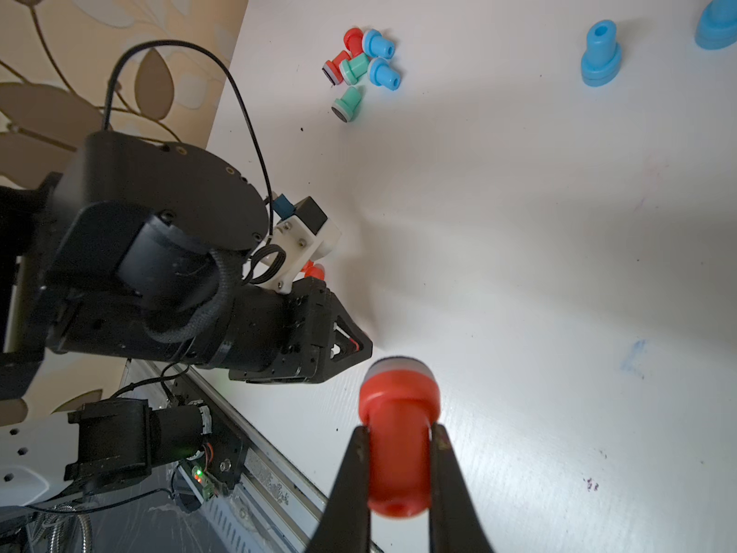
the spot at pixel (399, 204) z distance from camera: 32 centimetres.
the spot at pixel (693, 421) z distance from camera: 17 centimetres.
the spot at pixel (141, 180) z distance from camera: 14 centimetres.
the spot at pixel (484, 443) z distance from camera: 24 centimetres.
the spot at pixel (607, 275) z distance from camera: 20 centimetres.
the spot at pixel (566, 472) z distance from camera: 20 centimetres.
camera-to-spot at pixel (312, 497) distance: 33 centimetres.
